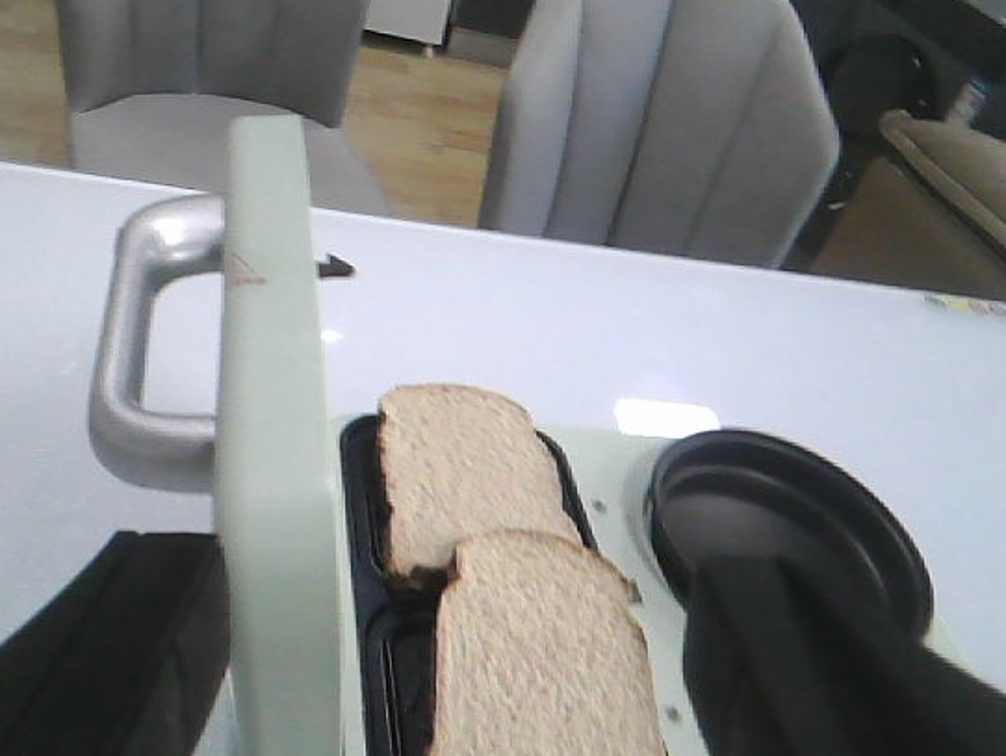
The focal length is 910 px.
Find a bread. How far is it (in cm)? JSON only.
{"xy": [546, 745], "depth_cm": 38.8}
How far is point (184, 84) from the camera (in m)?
1.572
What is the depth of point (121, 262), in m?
0.326
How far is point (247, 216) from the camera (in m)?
0.326
